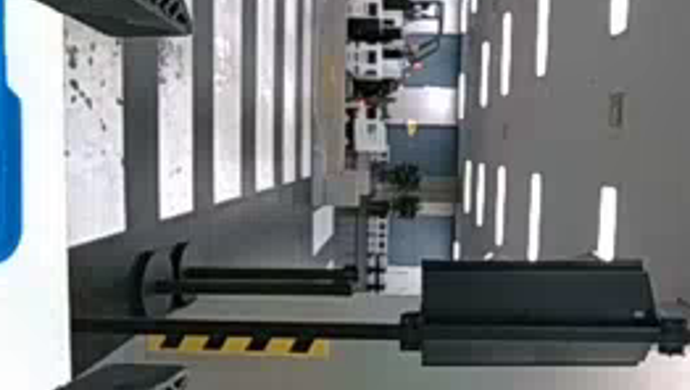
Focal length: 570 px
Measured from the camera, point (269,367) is 8.2 feet away.
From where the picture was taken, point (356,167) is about 32.2 feet away.
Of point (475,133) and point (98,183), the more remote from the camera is point (475,133).
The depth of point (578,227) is 16.1 feet.
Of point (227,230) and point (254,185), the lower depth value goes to point (227,230).
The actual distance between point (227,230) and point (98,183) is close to 5.2 feet.
